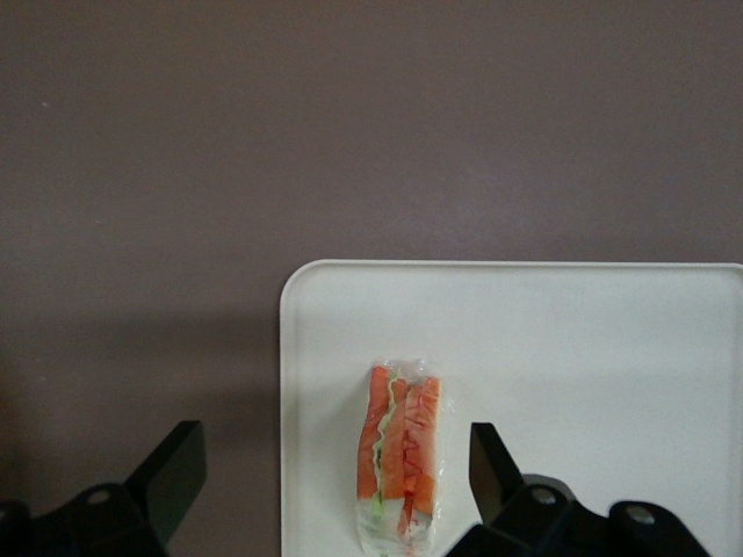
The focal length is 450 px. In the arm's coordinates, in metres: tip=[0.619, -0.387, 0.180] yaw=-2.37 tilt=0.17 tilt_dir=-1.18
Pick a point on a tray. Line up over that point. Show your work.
Tray: at (601, 368)
Going straight down, the gripper lands at: (342, 352)
Gap right in the image: about 0.202 m
Gap up in the image: about -0.017 m
Image right, in the arm's axes = (cos(yaw), sin(yaw)) = (cos(-2.37), sin(-2.37)) = (-0.717, -0.697)
Image up, in the arm's axes = (-sin(yaw), cos(yaw)) = (0.697, -0.717)
Move = gap right * image right + gap up * image up = 0.202 * (-0.717, -0.697) + (-0.017) * (0.697, -0.717) = (-0.157, -0.129) m
New position = tip + move = (0.619, -0.387) + (-0.157, -0.129) = (0.462, -0.516) m
Distance to move = sqrt((-0.157)^2 + (-0.129)^2) = 0.203 m
Lined up already (within 0.02 m)? 0.203 >= 0.02, so no
